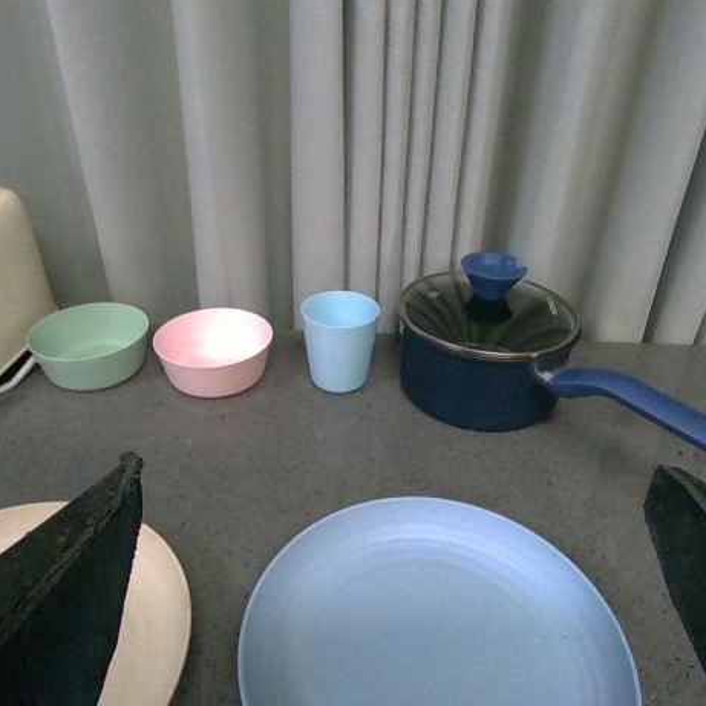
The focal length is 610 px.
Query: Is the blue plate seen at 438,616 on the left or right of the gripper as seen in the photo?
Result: right
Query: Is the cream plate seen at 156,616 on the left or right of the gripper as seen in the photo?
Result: left
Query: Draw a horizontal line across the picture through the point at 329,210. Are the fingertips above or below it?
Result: below
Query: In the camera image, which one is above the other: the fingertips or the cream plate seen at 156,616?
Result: the fingertips
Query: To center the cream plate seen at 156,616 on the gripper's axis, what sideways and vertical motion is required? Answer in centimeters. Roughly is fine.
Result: 12 cm to the left / 25 cm down
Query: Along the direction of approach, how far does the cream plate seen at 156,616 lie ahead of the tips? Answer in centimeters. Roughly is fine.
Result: 15 cm
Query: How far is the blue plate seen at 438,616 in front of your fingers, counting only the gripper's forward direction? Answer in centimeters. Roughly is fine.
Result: 17 cm
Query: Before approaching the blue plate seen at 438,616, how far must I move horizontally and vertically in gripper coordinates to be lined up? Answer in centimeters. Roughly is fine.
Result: 5 cm to the right / 27 cm down
